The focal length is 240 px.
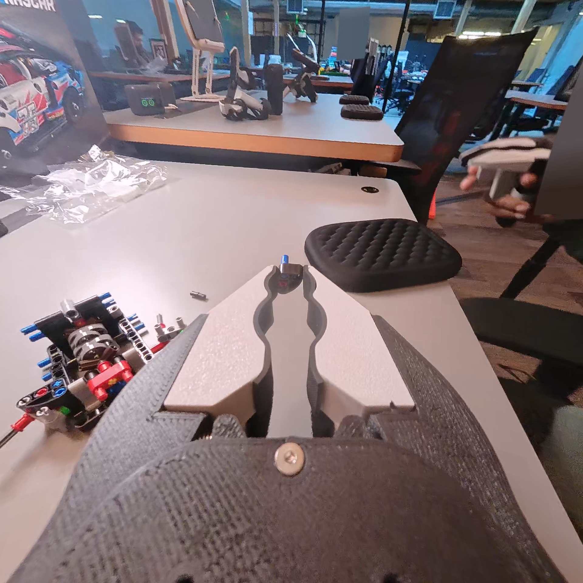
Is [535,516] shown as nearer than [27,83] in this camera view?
Yes

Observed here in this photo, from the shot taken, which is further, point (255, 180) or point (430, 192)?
point (430, 192)

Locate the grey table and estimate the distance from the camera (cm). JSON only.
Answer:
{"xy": [189, 240], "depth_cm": 33.0}

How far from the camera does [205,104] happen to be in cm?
85.6

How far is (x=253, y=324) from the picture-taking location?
0.09 metres

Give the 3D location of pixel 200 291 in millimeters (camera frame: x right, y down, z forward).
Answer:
(-96, 0, 258)

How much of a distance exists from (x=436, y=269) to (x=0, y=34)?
67.2cm

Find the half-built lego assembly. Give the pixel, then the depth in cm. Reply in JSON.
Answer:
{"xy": [82, 356], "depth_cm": 16.4}

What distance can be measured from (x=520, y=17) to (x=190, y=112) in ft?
24.80

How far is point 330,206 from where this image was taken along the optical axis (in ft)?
1.38

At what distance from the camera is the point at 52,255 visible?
11.58 inches

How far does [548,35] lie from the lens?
15.072ft

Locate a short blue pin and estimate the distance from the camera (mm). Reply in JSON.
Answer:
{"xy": [284, 259], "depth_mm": 162}

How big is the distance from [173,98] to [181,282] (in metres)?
0.77

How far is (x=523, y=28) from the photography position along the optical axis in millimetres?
4718

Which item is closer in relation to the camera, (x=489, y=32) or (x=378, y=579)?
(x=378, y=579)

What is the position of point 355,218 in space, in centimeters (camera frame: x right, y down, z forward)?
(10.3, -11.8, 39.2)

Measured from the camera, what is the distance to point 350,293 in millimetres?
263

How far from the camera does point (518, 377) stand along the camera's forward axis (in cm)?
100.4

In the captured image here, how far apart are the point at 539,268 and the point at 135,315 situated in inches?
30.83
